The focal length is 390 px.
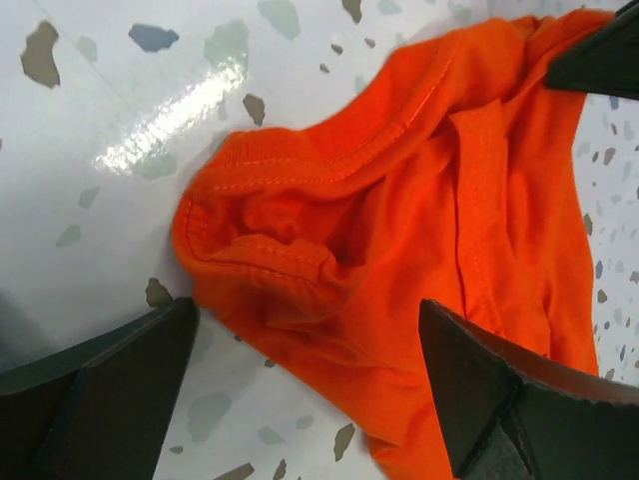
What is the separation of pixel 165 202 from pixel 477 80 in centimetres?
16.1

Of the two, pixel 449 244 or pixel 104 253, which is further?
pixel 449 244

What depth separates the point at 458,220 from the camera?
0.662ft

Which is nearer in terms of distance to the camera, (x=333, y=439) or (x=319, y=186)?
(x=319, y=186)

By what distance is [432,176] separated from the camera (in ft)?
0.633

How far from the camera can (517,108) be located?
210 millimetres

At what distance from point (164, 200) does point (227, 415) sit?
0.093 meters

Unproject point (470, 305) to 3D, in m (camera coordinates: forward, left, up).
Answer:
(0.217, -0.081, -0.035)

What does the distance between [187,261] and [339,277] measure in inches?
2.23

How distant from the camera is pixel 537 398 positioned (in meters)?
0.068

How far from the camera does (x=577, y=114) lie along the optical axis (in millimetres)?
214

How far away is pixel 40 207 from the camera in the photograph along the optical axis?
12.4cm

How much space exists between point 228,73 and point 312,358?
122 mm

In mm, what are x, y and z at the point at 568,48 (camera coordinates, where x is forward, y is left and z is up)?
(197, -124, 99)

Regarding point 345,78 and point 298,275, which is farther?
point 345,78

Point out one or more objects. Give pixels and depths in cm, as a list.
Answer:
- speckled counter [120,120]: 13.3 cm

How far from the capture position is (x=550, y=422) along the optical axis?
6.4cm

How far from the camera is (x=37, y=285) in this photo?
12.5 centimetres
